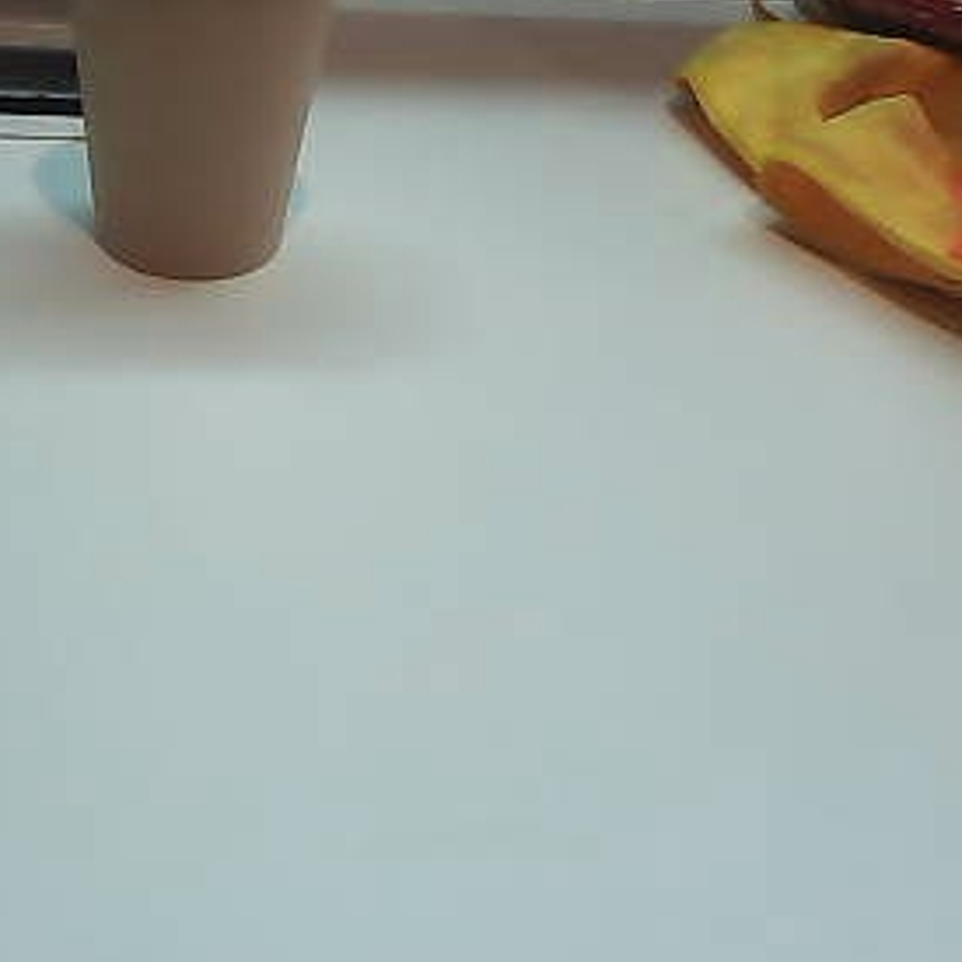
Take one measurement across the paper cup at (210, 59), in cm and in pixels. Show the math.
Real span: about 6.3 cm
Opposite edges: (78, 59), (323, 59)
Apparent span = 323 - 78 = 245 px
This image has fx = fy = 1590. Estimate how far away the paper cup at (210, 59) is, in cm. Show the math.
Distance = focal length * real span / apparent span = 1590 * 6.3 / 245 = 40.9 cm
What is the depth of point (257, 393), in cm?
38.7
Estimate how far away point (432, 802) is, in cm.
28.3
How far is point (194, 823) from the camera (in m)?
0.28
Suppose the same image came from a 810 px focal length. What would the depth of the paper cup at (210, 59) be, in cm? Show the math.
Distance = focal length * real span / apparent span = 810 * 6.3 / 245 = 20.8 cm
